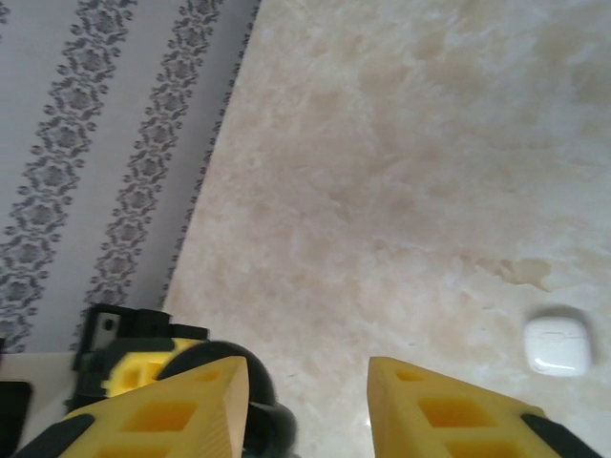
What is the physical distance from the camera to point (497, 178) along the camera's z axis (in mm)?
361

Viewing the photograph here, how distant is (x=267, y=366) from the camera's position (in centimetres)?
49.1

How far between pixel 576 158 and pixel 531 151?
0.119 feet

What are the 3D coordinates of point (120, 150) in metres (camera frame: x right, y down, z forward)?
(-0.304, -0.136, 0.614)

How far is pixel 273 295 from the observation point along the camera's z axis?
50.9cm

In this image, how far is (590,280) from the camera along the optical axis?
0.302 m

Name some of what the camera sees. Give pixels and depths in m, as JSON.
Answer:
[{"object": "white rounded box", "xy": [558, 344], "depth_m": 0.288}]

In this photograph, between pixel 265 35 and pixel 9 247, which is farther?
pixel 265 35

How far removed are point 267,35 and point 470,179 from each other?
44.3 centimetres

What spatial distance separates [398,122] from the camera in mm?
442

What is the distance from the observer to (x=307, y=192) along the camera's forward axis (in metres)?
0.508

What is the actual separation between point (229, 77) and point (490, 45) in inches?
19.43

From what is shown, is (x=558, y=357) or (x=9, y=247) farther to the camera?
(x=9, y=247)

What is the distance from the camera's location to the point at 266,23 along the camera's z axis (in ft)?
2.101

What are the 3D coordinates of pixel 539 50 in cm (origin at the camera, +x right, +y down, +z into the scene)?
(22.7, -17.8, 36.1)

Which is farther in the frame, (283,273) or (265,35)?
(265,35)

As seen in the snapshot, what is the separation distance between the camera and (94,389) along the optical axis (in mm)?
170

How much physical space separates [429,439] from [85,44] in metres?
0.667
